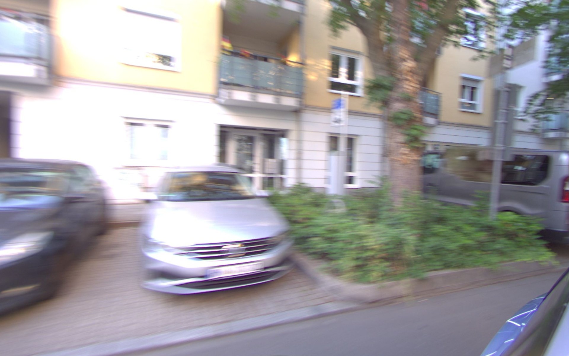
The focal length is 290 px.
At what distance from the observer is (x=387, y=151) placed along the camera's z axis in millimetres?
4773

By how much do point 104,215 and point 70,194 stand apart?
1.89m

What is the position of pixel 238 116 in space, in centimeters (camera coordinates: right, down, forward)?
(-137, -182, 951)

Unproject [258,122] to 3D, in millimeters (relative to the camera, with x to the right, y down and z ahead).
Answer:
(-725, -1663, 9793)

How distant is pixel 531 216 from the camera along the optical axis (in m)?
5.26

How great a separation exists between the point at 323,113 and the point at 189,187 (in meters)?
6.54

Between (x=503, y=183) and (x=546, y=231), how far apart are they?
1.10 metres

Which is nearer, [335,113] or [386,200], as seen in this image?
[386,200]

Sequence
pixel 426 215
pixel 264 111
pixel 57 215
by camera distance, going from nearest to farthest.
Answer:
1. pixel 57 215
2. pixel 426 215
3. pixel 264 111

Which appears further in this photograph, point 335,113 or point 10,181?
point 335,113

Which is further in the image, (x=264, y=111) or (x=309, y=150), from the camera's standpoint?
(x=309, y=150)

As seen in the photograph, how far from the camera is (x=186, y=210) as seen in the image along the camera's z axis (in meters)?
3.68

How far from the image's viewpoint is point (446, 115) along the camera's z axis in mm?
12964

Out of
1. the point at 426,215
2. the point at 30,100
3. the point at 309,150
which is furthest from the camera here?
the point at 309,150

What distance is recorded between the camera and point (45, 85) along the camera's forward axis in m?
7.62

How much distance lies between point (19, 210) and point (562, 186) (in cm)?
807

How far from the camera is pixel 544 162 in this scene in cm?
618

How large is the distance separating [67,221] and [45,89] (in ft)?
19.9

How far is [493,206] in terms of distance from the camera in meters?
6.25

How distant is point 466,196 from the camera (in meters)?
6.78

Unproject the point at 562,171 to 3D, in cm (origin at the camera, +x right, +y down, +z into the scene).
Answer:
(499, -5, 522)

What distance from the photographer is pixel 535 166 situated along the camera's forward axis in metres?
5.55

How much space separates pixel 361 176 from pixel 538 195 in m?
6.13
